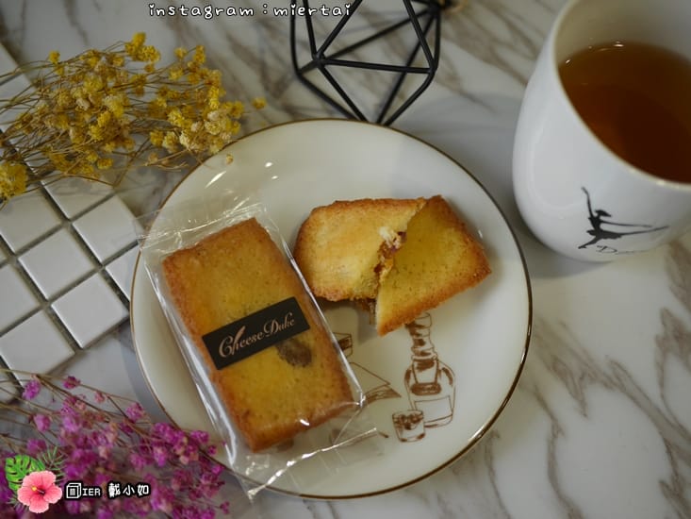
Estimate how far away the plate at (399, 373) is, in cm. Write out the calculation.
Edges: (129, 303), (532, 306)
Real size ≈ 16.6 cm
Size in pixels = √((532 − 129)² + (306 − 303)²) = 403 px
Focal length ≈ 800 px
Depth = focal length × real size ÷ size in pixels = 800 × 16.6 ÷ 403 = 33.0 cm
